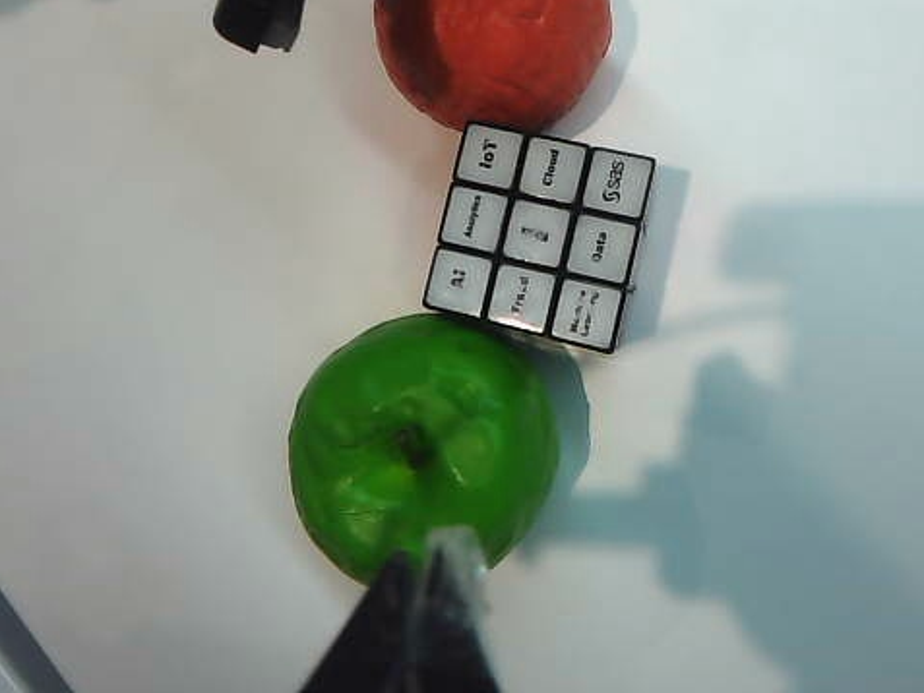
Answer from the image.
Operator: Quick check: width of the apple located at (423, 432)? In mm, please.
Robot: Around 77 millimetres.
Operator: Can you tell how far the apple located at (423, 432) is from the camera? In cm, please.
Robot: Around 23.9 centimetres.
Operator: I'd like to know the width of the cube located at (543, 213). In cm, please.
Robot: Around 5.5 centimetres.
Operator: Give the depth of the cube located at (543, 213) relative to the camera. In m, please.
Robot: Around 0.250 metres.
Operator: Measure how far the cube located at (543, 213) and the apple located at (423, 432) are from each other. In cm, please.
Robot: Around 6.9 centimetres.
